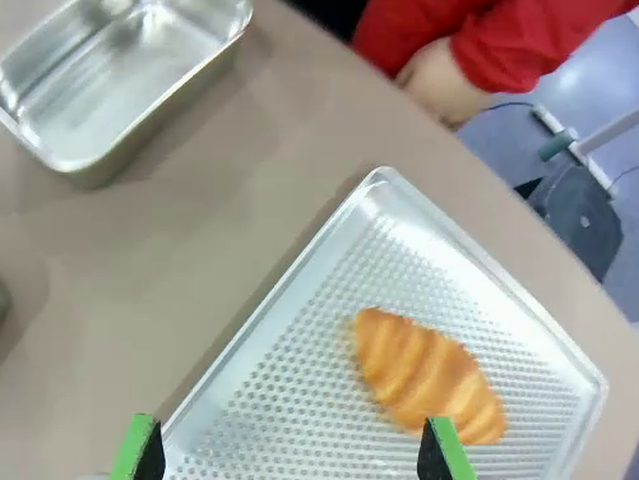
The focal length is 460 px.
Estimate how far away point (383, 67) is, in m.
0.46
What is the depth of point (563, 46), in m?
0.31
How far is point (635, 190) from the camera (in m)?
1.65
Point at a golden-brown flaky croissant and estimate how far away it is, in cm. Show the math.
Pixel: (429, 375)
Edges: (405, 430), (447, 335)
Span in pixels = sqrt((447 - 405)^2 + (430 - 335)^2) = 104 px
Real span ≈ 7.1 cm
Depth = focal length * real span / span in pixels = 460 * 7.1 / 104 = 31.4 cm
